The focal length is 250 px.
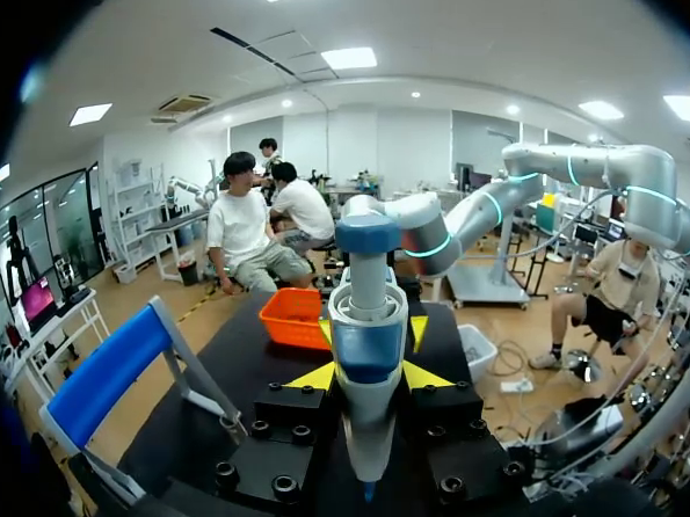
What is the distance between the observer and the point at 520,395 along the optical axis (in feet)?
3.362

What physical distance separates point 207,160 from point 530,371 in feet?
22.225

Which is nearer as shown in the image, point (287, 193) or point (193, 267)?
point (287, 193)

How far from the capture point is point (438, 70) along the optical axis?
7.977ft

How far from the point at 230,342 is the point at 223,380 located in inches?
5.54

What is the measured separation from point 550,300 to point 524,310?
51.5 centimetres

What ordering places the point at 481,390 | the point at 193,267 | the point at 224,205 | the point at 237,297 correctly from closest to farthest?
the point at 481,390 < the point at 224,205 < the point at 237,297 < the point at 193,267

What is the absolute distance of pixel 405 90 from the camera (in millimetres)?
3355

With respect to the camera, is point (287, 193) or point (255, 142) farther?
point (255, 142)

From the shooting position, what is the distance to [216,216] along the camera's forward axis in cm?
143.0

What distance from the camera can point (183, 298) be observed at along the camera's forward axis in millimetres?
2372

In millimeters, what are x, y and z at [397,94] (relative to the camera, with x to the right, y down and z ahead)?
(856, -2955, 3624)

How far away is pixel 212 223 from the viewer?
4.673 feet

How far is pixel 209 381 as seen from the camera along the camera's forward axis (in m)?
0.346

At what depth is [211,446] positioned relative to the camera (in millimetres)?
308

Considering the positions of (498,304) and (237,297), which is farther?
(237,297)

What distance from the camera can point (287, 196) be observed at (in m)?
2.157

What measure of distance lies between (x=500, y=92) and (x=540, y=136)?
8.558 feet

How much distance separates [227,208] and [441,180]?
453.3 cm

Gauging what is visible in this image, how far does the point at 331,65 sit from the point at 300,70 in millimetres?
485

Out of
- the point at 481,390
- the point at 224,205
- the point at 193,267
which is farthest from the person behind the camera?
the point at 193,267

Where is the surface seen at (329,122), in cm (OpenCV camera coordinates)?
(-38.5, -301.4, 485.2)

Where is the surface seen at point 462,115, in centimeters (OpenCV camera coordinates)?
(242.8, -314.3, 421.5)
